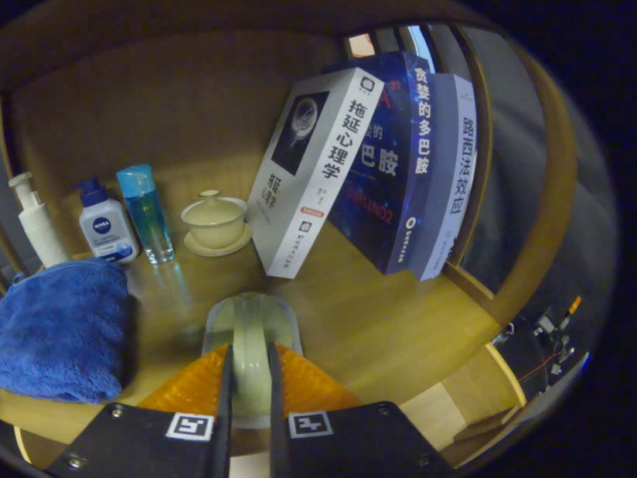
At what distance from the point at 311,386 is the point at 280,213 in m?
0.199

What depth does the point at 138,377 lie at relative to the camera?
0.441ft

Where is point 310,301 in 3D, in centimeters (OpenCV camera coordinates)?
(-0.6, 6.9, 24.0)

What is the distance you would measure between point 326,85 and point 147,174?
0.728 feet

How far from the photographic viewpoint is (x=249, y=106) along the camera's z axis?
0.305 meters

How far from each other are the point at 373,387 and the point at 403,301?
111 millimetres

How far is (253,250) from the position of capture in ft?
1.029

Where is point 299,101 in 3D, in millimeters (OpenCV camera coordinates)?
(-11, -195, 272)

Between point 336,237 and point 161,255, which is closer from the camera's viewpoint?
point 161,255

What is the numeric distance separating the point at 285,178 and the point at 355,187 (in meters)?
0.089

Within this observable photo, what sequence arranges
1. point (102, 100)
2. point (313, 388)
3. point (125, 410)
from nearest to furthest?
point (125, 410), point (313, 388), point (102, 100)

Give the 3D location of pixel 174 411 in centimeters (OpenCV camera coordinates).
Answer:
(-4.5, 7.0, 5.7)

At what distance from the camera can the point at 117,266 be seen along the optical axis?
19.9 cm

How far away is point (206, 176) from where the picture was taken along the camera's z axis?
33.2 centimetres

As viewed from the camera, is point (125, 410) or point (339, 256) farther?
point (339, 256)

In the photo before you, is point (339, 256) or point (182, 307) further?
point (339, 256)

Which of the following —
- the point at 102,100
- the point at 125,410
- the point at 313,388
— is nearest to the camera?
the point at 125,410

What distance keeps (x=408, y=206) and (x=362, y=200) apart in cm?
7.2

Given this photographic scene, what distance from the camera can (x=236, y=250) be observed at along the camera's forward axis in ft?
0.969

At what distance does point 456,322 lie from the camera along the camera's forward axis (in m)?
0.218

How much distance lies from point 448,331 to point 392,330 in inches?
2.46

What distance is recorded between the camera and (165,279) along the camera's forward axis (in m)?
0.250

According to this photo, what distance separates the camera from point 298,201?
0.229 meters
